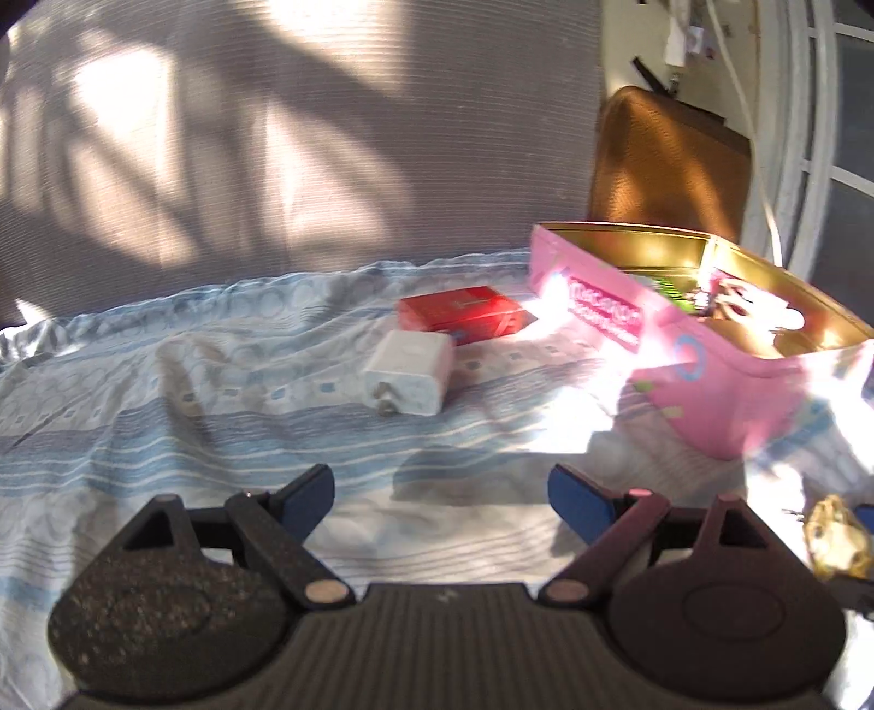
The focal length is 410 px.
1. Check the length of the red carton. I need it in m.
0.100 meters
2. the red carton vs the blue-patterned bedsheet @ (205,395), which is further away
the red carton
